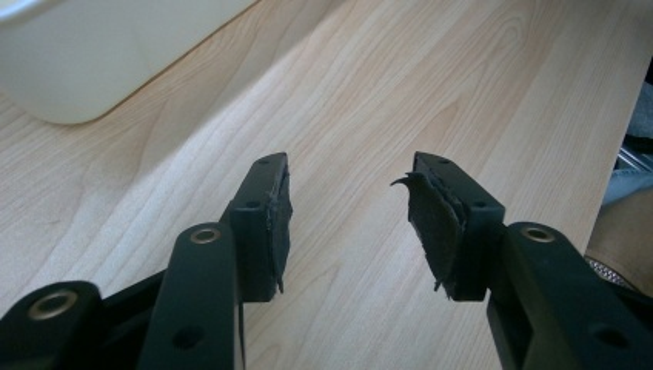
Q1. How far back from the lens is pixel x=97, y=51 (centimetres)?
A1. It's roughly 14.9 centimetres from the lens.

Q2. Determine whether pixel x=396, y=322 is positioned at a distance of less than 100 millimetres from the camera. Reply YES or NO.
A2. NO.

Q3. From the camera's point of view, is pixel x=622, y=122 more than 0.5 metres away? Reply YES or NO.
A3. NO.

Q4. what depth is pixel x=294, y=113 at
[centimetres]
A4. It's 20.6 centimetres away.

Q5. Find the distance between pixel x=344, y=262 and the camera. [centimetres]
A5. 18.0 centimetres, roughly.

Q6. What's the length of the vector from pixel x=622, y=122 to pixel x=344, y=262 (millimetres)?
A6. They're about 252 millimetres apart.

